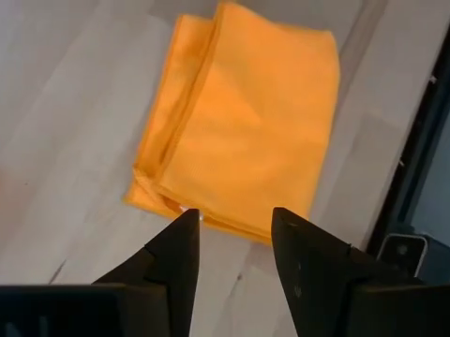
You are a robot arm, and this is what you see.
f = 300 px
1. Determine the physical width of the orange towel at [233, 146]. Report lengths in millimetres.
163 millimetres wide.
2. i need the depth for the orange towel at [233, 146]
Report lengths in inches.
About 10.9 inches.
